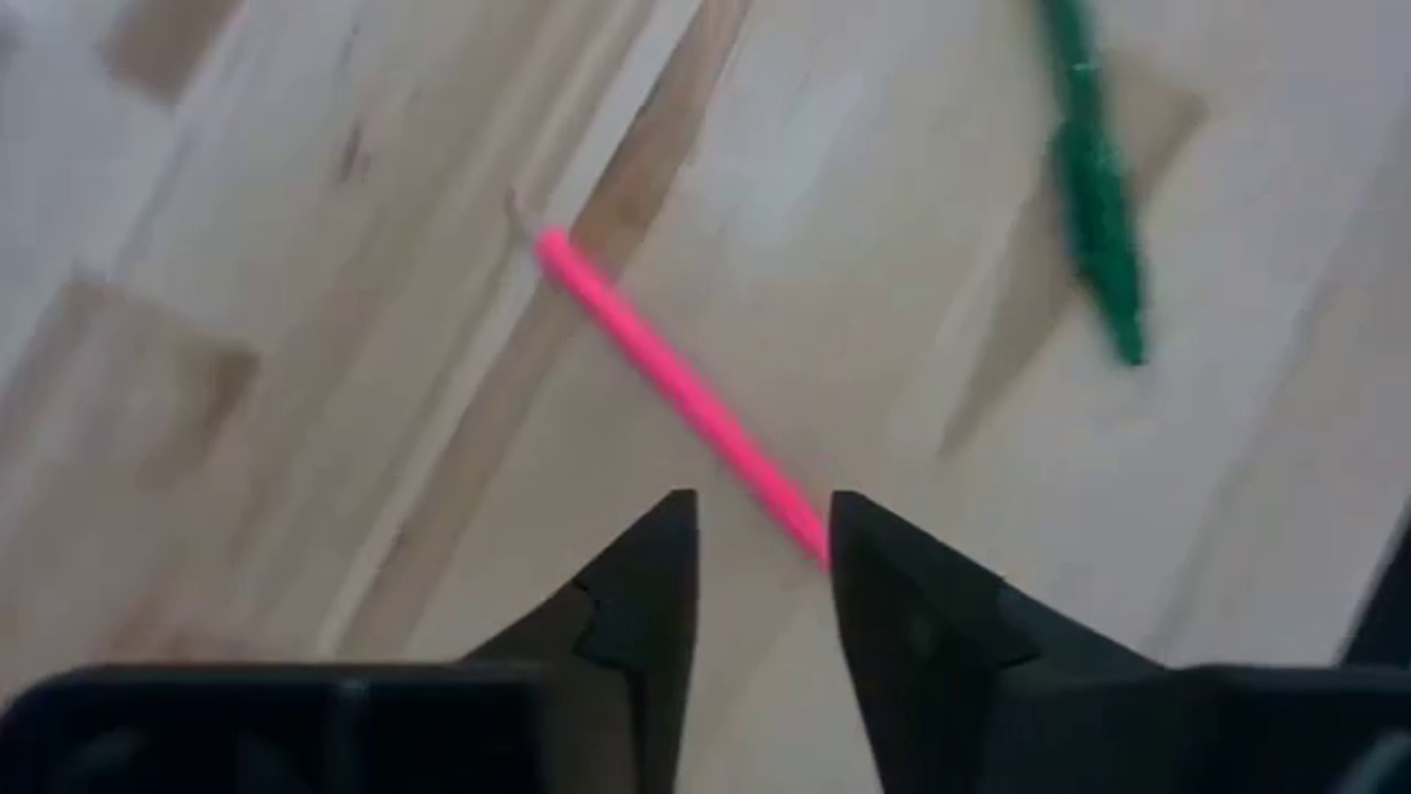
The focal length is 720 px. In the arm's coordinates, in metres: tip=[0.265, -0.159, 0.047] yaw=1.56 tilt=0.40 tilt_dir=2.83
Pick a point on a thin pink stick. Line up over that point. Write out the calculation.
Thin pink stick: pixel (671, 387)
Spot straight below the gripper: (723, 493)
Error right in the picture ≈ -0.012 m
Error up in the picture ≈ 0.025 m
Picture right, in the arm's axes = (cos(yaw), sin(yaw)) = (cos(1.56), sin(1.56)) = (0.011, 1.000)
Picture up, in the arm's axes = (-sin(yaw), cos(yaw)) = (-1.000, 0.011)
Move = error right · picture right + error up · picture up = -0.012 · (0.011, 1.000) + 0.025 · (-1.000, 0.011) = (-0.025, -0.012) m
Target = tip + move = (0.265, -0.159) + (-0.025, -0.012) = (0.240, -0.171) m
Distance to move = √((-0.025)² + (-0.012)²) = 0.028 m
Already lined up (within 0.02 m)? 0.028 ≥ 0.02, so no
